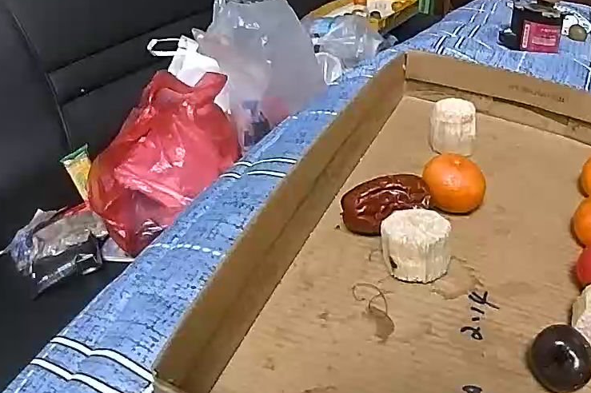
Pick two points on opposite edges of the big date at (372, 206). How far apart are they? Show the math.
True span: about 4.4 cm
Edge pixels: (343, 223), (422, 178)
Apparent span = sqrt((422 - 343)^2 + (223 - 178)^2) = 91 px
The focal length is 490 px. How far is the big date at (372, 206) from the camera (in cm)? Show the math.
Depth = focal length * true span / apparent span = 490 * 4.4 / 91 = 23.7 cm
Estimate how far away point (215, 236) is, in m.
0.235
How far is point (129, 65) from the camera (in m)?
0.869
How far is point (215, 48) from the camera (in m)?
0.702
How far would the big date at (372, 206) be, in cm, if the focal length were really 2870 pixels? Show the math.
Depth = focal length * true span / apparent span = 2870 * 4.4 / 91 = 138.8 cm
